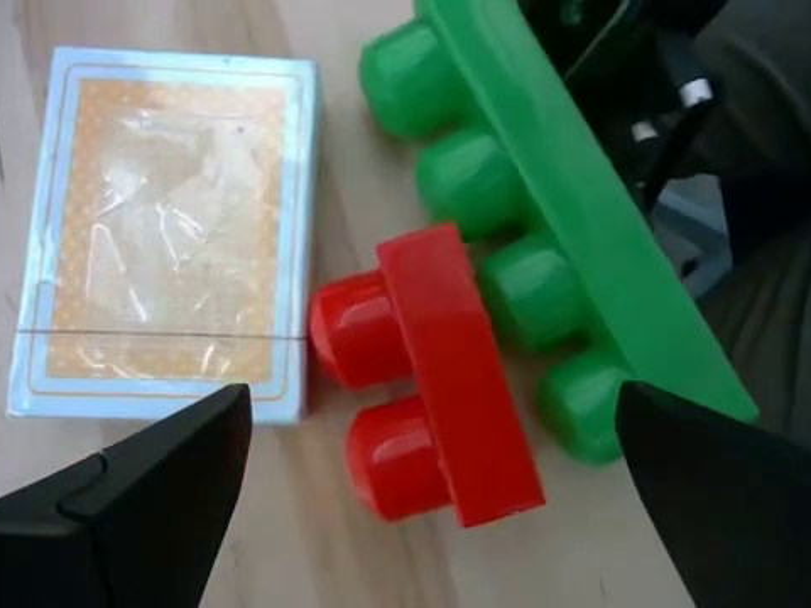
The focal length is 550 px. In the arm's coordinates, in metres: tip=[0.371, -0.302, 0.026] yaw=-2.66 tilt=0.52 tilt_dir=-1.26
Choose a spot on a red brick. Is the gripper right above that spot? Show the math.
Red brick: pixel (424, 380)
Going straight down, the gripper lands at: (433, 404)
Gap right in the picture ≈ -0.002 m
Gap up in the picture ≈ 0.005 m
Picture right, in the arm's axes = (cos(yaw), sin(yaw)) = (cos(-2.66), sin(-2.66)) = (-0.886, -0.463)
Picture up, in the arm's axes = (-sin(yaw), cos(yaw)) = (0.463, -0.886)
Move = gap right · picture right + gap up · picture up = -0.002 · (-0.886, -0.463) + 0.005 · (0.463, -0.886) = (0.004, -0.004) m
New position = tip + move = (0.371, -0.302) + (0.004, -0.004) = (0.375, -0.306) m
Distance to move = √(0.004² + (-0.004)²) = 0.006 m
Lined up (within 0.02 m)? 0.006 < 0.02, so yes
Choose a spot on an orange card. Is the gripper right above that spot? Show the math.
Orange card: pixel (164, 228)
Going straight down, the gripper lands at: (433, 404)
Gap right in the picture ≈ -0.062 m
Gap up in the picture ≈ 0.041 m
Picture right, in the arm's axes = (cos(yaw), sin(yaw)) = (cos(-2.66), sin(-2.66)) = (-0.886, -0.463)
Picture up, in the arm's axes = (-sin(yaw), cos(yaw)) = (0.463, -0.886)
Move = gap right · picture right + gap up · picture up = -0.062 · (-0.886, -0.463) + 0.041 · (0.463, -0.886) = (0.074, -0.008) m
New position = tip + move = (0.371, -0.302) + (0.074, -0.008) = (0.445, -0.310) m
Distance to move = √(0.074² + (-0.008)²) = 0.074 m
Lined up (within 0.02 m)? 0.074 ≥ 0.02, so no
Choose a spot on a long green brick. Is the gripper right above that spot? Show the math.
Long green brick: pixel (561, 213)
Going straight down, the gripper lands at: (433, 404)
Gap right in the picture ≈ 0.030 m
Gap up in the picture ≈ 0.042 m
Picture right, in the arm's axes = (cos(yaw), sin(yaw)) = (cos(-2.66), sin(-2.66)) = (-0.886, -0.463)
Picture up, in the arm's axes = (-sin(yaw), cos(yaw)) = (0.463, -0.886)
Move = gap right · picture right + gap up · picture up = 0.030 · (-0.886, -0.463) + 0.042 · (0.463, -0.886) = (-0.007, -0.051) m
New position = tip + move = (0.371, -0.302) + (-0.007, -0.051) = (0.364, -0.353) m
Distance to move = √((-0.007)² + (-0.051)²) = 0.051 m
Lined up (within 0.02 m)? 0.051 ≥ 0.02, so no
